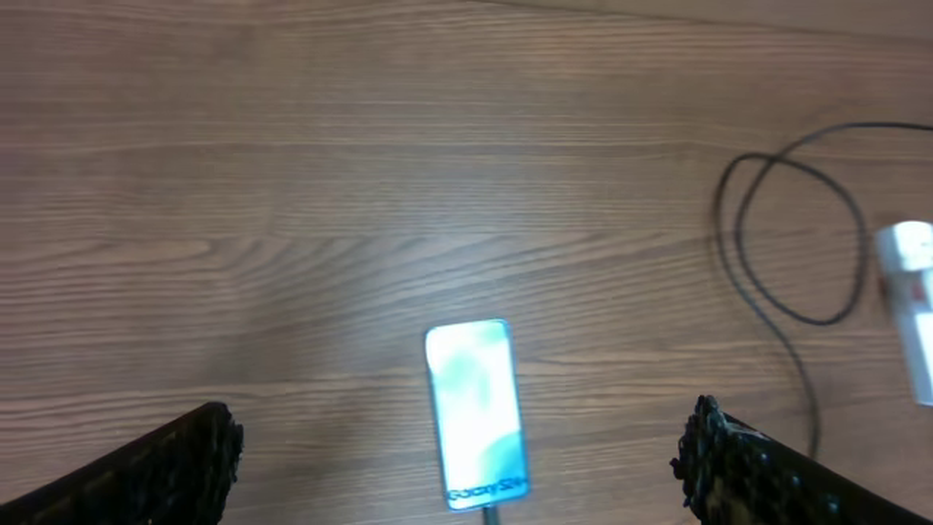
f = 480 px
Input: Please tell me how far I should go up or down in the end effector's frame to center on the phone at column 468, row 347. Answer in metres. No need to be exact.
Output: Down by 0.18 metres.
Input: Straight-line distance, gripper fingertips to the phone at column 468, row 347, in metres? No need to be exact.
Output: Approximately 0.33 metres.
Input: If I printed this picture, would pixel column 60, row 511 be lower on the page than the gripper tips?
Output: Yes.
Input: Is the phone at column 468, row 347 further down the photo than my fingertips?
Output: No.
